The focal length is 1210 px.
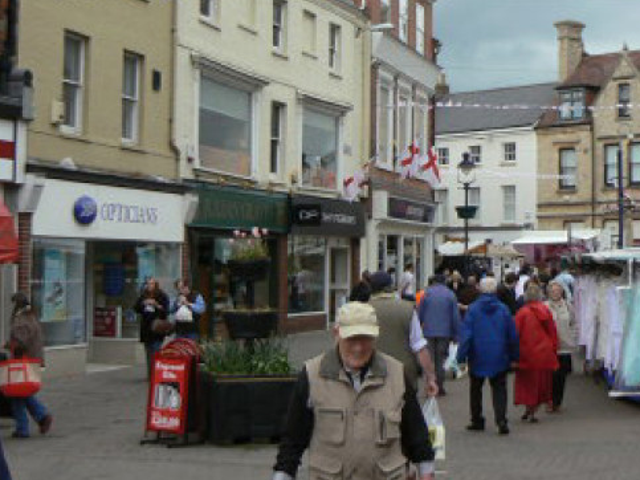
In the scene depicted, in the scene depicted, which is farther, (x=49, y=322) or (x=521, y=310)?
(x=49, y=322)

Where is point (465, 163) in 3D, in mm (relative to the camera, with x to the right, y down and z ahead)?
(4433, -2316, 36620)

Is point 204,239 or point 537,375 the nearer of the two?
point 537,375

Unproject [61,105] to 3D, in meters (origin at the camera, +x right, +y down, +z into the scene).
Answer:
(-4.54, -2.37, 21.53)

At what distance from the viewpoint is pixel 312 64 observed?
32265 millimetres

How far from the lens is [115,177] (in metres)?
22.9

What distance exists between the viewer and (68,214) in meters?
21.7

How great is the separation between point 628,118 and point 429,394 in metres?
52.1

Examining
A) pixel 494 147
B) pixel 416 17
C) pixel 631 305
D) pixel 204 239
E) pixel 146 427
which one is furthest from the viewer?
pixel 494 147

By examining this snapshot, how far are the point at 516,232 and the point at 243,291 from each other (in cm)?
3717

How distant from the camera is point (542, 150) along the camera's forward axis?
62655 millimetres

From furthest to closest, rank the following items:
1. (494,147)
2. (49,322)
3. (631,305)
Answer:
1. (494,147)
2. (49,322)
3. (631,305)

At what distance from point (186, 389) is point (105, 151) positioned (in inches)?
414

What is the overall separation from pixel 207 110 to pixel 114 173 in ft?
14.7

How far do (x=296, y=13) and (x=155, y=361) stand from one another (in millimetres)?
19305

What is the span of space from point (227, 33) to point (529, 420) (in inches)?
576

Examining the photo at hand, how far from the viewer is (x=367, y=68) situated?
35.8m

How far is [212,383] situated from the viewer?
13.3 metres

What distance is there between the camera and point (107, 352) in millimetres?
23353

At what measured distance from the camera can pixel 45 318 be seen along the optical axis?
69.8ft

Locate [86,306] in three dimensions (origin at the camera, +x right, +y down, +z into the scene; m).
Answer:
(-4.27, 1.22, 22.61)

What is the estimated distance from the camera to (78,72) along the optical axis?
2259 centimetres

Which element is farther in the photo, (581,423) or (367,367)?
(581,423)
